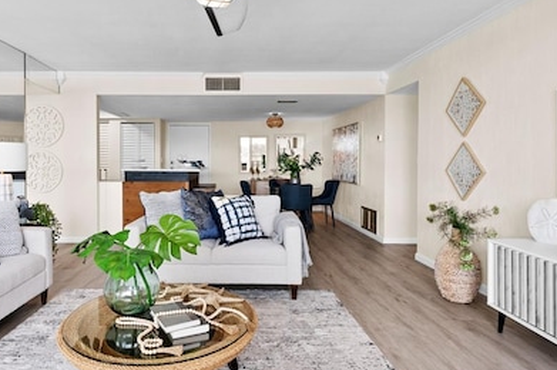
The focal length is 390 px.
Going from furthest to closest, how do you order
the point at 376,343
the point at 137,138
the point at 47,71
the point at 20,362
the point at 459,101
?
the point at 137,138 > the point at 47,71 > the point at 459,101 > the point at 376,343 > the point at 20,362

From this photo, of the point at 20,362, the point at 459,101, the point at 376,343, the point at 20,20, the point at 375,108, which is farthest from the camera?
the point at 375,108

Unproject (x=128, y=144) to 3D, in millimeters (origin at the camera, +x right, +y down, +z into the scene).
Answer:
(-3674, -997, 9138)

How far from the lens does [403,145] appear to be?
19.6 feet

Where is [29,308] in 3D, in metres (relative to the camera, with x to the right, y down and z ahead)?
(-2.05, 1.01, 3.02)

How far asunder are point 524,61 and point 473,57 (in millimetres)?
652

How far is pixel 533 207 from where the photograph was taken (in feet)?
9.90

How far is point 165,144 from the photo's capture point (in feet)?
32.0

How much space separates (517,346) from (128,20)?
3.91 m

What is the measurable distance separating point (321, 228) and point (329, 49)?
3713 millimetres

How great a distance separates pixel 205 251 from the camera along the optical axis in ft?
11.2

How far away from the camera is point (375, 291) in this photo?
12.7 ft

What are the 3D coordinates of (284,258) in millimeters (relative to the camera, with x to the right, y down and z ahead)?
(25, 629, 3461)

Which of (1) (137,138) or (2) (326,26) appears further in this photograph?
(1) (137,138)

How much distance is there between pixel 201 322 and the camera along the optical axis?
6.02 feet

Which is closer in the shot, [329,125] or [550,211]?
[550,211]

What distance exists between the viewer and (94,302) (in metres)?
2.05

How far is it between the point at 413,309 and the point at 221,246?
167 centimetres

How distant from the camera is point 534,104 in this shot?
126 inches

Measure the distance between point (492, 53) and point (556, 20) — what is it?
0.66 metres

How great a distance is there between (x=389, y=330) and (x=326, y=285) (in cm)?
105

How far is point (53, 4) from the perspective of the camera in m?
2.98

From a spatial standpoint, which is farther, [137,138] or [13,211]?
[137,138]
